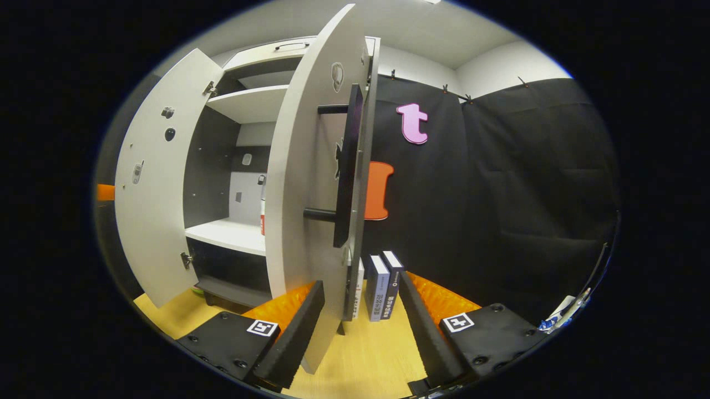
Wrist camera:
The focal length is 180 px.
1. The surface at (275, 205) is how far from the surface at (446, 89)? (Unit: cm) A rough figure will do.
137 centimeters.
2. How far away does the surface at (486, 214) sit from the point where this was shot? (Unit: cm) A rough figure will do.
79 centimeters.
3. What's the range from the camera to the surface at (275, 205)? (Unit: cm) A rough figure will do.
11 centimeters.
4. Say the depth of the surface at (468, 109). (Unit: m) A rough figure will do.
0.86 meters.
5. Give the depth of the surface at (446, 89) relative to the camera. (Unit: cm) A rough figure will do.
87 centimeters.
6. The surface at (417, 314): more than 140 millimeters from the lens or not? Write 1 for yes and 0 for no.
0
